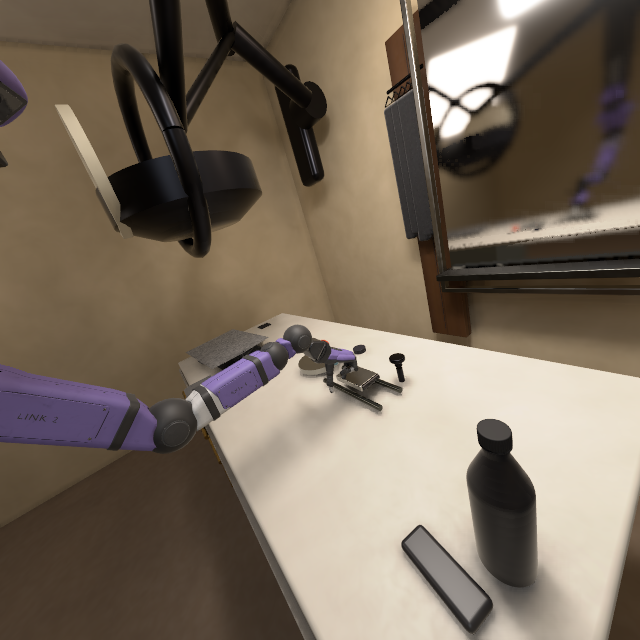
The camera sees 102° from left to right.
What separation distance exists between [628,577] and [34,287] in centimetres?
340.2

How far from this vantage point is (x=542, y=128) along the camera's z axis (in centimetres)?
112.3

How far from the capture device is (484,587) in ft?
1.148

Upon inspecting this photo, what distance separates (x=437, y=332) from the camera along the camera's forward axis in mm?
2132

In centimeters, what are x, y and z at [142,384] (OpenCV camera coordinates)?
(-158.6, 57.6, 229.4)

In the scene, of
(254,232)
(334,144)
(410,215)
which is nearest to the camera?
(410,215)

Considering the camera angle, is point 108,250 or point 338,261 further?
point 338,261

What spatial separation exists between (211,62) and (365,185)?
52.04 inches

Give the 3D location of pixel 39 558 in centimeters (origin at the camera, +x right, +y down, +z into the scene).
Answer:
(-168.9, 143.6, 154.6)

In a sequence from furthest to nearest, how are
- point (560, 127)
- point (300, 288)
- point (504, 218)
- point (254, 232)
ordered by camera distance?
point (300, 288) → point (254, 232) → point (504, 218) → point (560, 127)

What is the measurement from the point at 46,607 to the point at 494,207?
3064mm

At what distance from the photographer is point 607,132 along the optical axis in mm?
994

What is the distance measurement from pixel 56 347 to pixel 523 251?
3.190 m

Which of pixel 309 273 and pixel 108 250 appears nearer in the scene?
pixel 108 250

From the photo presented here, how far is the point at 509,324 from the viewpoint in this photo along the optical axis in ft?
5.781

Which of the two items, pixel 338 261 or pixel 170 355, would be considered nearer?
pixel 170 355

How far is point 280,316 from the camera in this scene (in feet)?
6.378

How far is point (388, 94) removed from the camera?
5.185ft

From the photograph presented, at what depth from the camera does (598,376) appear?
61.1cm

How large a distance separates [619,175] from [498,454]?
55.92 inches

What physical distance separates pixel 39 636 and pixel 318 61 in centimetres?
383.0

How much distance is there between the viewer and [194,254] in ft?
3.858

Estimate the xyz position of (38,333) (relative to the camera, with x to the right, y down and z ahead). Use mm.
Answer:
(-2073, 99, 1891)
